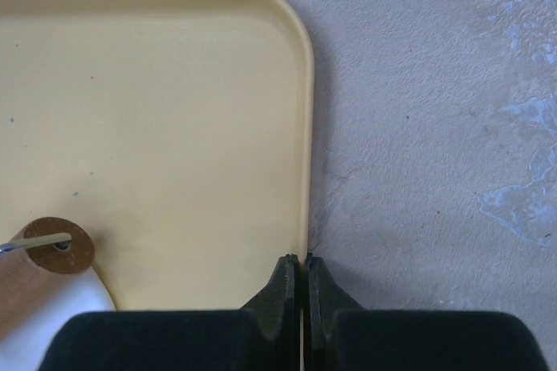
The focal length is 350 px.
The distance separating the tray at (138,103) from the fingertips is 104 millimeters.
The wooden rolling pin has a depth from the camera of 134 millimeters.
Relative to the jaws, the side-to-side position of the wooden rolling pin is 108 millimeters left.
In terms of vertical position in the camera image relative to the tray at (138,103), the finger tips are further down.
